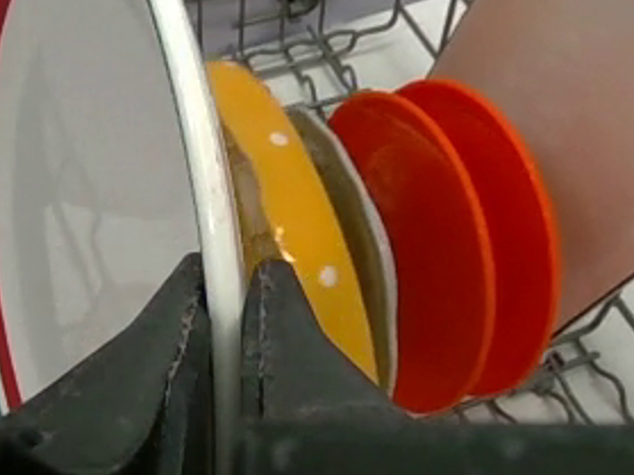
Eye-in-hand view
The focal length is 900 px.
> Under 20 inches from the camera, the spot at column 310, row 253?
Yep
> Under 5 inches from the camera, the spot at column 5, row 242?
Nope
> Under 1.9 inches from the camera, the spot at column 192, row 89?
Nope
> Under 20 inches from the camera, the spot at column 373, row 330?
Yep
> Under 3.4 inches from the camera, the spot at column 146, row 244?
Nope
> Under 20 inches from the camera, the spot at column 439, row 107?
Yep
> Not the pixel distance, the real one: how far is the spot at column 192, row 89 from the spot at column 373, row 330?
Between the spot at column 192, row 89 and the spot at column 373, row 330, the distance is 9 inches.
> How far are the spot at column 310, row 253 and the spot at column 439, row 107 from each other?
The distance of the spot at column 310, row 253 from the spot at column 439, row 107 is about 5 inches.
